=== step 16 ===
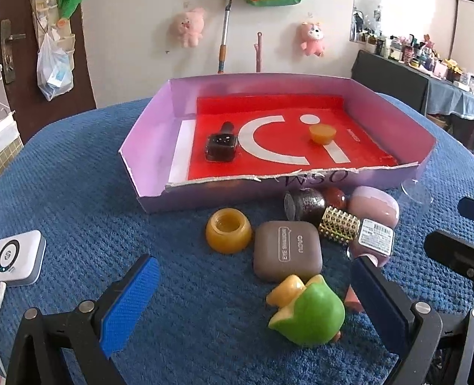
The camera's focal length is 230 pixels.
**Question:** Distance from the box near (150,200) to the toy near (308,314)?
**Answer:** 14.8 cm.

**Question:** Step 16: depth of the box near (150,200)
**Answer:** 18.7 cm.

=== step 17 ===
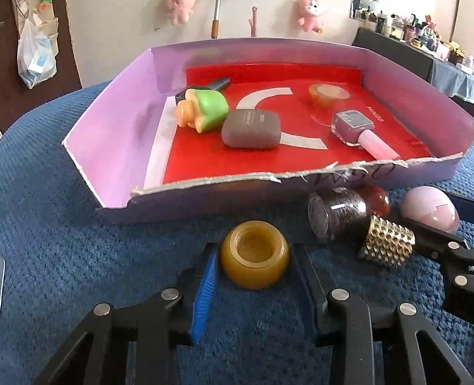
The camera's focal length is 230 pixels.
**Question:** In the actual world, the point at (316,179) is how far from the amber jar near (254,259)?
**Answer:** 5.3 cm.

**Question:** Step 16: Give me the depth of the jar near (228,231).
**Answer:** 17.9 cm.

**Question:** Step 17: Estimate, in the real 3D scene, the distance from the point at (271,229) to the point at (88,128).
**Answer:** 12.2 cm.

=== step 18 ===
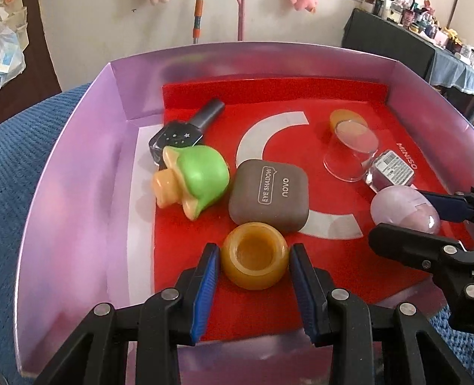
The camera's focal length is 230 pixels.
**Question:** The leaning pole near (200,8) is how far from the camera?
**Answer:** 82.1 cm.

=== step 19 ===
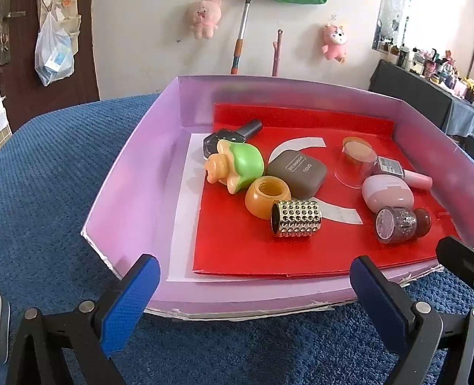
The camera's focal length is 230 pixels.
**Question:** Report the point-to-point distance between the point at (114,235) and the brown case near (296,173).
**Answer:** 14.8 cm.

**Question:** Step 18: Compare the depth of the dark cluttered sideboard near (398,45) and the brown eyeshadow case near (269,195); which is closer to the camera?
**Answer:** The brown eyeshadow case.

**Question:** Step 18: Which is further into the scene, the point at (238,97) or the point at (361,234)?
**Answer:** The point at (238,97).

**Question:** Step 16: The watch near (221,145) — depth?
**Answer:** 25.4 cm.

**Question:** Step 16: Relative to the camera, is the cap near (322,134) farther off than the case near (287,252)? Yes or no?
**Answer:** Yes.

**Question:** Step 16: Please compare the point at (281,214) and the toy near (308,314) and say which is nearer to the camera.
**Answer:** The toy near (308,314).

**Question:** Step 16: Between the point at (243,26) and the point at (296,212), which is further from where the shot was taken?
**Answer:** The point at (243,26).

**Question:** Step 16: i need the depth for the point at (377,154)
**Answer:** 26.5 cm.

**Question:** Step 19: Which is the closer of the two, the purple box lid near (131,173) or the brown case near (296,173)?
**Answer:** The purple box lid.

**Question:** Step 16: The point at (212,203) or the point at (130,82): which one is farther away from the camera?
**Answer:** The point at (130,82).

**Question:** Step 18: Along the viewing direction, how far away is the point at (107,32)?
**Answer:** 85.6 cm.

